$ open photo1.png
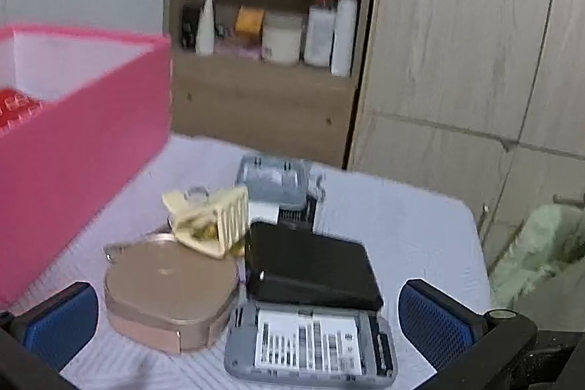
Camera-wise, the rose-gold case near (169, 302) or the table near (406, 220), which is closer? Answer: It looks like the rose-gold case is nearer.
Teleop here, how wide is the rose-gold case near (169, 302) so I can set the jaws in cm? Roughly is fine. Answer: The rose-gold case near (169, 302): about 8 centimeters.
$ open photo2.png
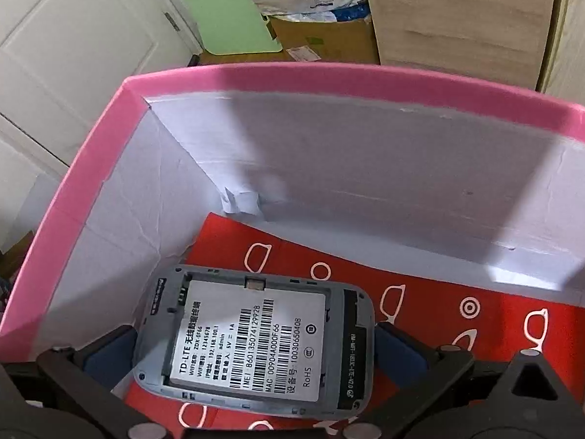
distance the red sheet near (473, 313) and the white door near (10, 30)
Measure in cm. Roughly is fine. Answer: That's roughly 127 centimeters.
